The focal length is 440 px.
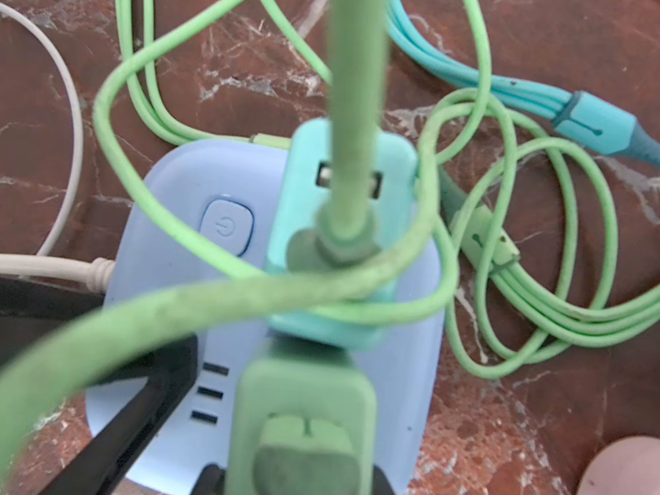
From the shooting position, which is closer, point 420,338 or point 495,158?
point 420,338

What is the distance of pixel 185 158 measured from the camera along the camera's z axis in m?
0.13

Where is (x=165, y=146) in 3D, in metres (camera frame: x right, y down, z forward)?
(-0.062, -0.035, 0.160)

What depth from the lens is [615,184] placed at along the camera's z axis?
0.18 m

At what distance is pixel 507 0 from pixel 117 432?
19.4cm

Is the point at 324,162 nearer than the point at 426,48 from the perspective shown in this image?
Yes

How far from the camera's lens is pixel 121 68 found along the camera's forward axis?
5.93 inches

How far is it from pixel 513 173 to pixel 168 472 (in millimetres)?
140

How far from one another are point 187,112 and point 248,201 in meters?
0.06

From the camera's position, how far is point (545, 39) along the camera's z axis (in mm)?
181

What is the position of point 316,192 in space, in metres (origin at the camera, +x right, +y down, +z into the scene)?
(-0.003, -0.010, 0.086)

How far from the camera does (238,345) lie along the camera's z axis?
0.12 meters

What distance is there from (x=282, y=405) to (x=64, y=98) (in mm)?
145

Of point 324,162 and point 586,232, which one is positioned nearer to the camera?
point 324,162

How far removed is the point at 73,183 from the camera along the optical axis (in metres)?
0.15

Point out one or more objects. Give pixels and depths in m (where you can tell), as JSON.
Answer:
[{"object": "bench", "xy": [558, 6], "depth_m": 0.183}, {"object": "teal plug", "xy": [393, 163], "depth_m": 0.088}, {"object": "pale blue socket", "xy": [162, 189]}, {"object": "green plug", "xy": [303, 415], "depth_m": 0.080}]

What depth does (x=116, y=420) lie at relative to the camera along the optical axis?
10.4 cm

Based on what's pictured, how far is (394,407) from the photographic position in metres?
0.12
